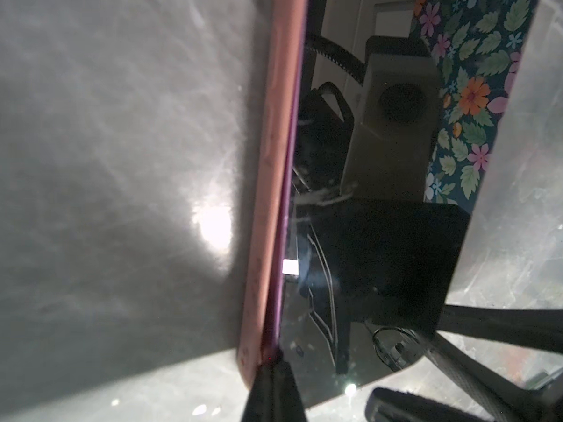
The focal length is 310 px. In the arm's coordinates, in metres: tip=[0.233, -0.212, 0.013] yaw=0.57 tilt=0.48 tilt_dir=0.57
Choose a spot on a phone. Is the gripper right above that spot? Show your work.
Phone: at (258, 345)
Going straight down, the gripper lands at: (262, 362)
Error right in the image ≈ -0.004 m
Error up in the image ≈ 0.017 m
Image right, in the arm's axes = (cos(yaw), sin(yaw)) = (cos(0.57), sin(0.57)) = (0.842, 0.540)
Image up, in the arm's axes = (-sin(yaw), cos(yaw)) = (-0.540, 0.842)
Move = error right × image right + error up × image up = -0.004 × (0.842, 0.540) + 0.017 × (-0.540, 0.842) = (-0.013, 0.012) m
Target = tip + move = (0.233, -0.212) + (-0.013, 0.012) = (0.220, -0.200) m
Distance to move = √((-0.013)² + 0.012²) = 0.018 m
Lined up (within 0.02 m)? 0.018 < 0.02, so yes
